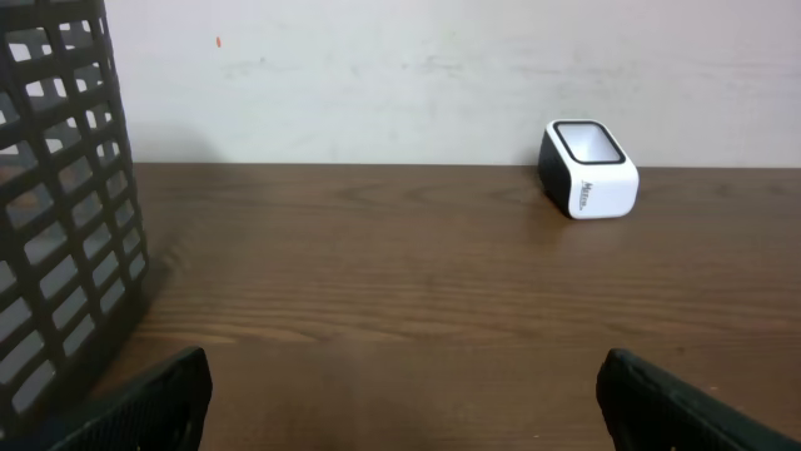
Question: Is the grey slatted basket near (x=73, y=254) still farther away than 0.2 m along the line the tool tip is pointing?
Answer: No.

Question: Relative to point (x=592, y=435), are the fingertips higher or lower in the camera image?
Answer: Higher.

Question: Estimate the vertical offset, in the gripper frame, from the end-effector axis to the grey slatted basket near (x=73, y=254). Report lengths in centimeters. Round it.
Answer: Down by 5 cm.

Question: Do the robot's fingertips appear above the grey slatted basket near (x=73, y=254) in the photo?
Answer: No.

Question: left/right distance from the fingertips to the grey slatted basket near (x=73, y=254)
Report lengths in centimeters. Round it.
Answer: Left by 20 cm.

